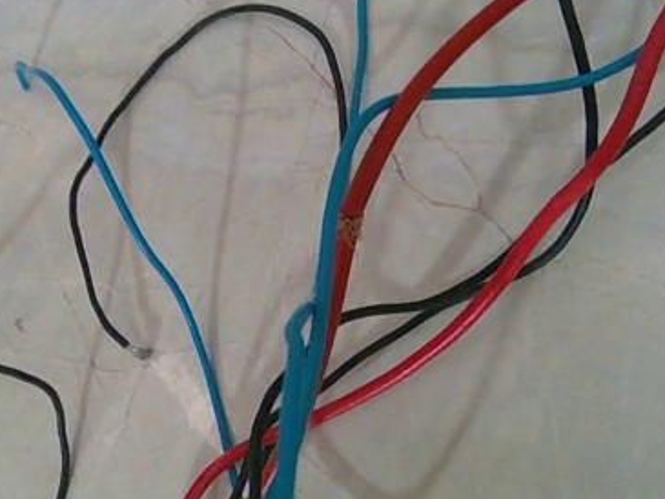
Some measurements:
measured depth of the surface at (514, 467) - 5.4 in
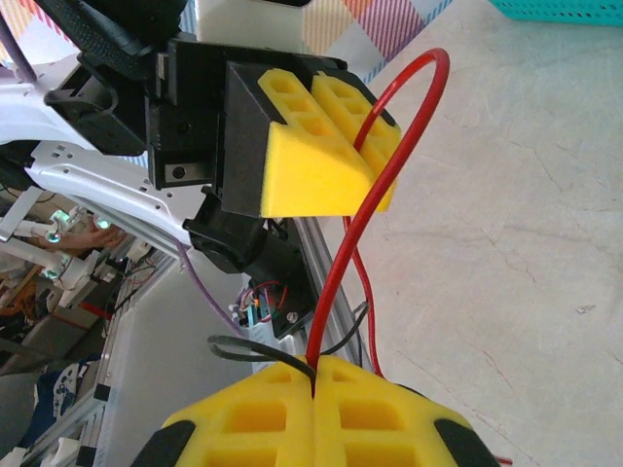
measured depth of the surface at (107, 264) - 48.1 in
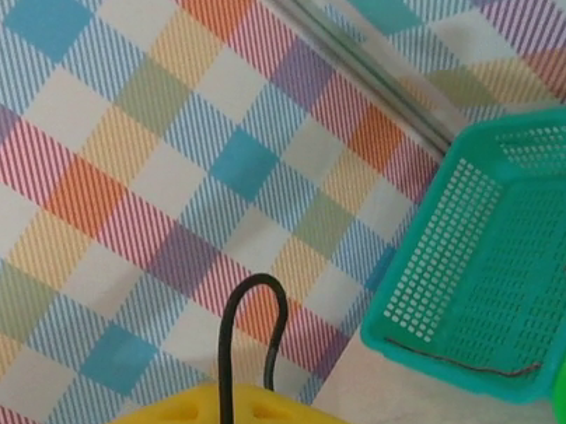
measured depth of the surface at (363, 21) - 32.4 in
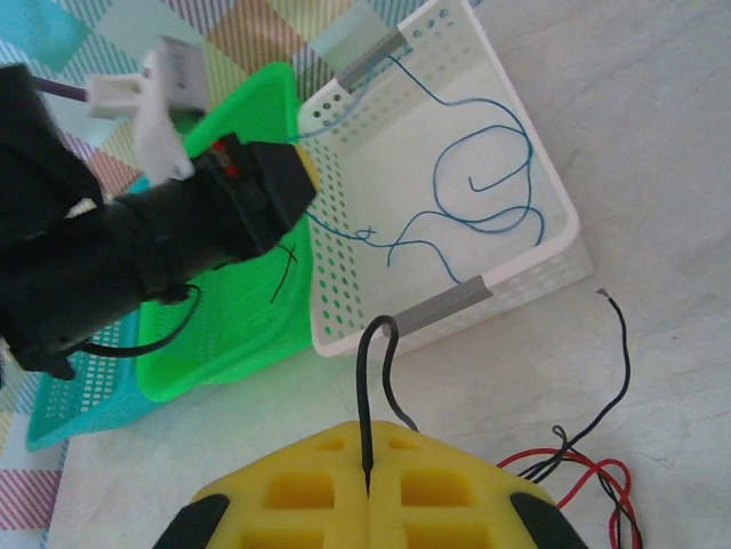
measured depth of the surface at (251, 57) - 22.0 in
